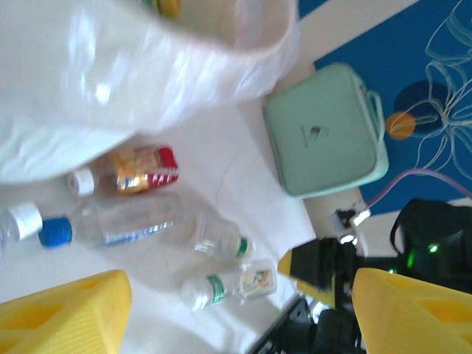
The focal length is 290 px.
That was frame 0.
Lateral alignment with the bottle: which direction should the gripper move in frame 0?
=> Left.
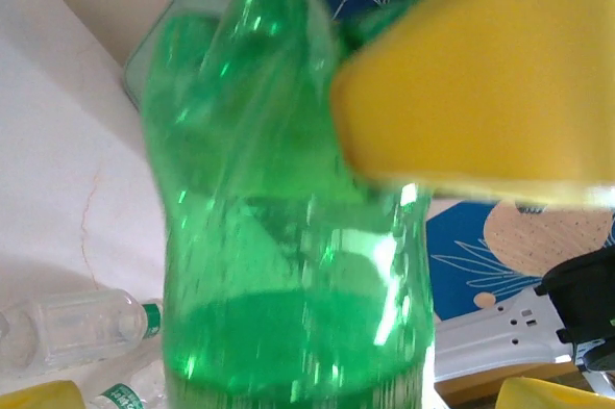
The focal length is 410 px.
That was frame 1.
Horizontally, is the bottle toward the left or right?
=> Left.
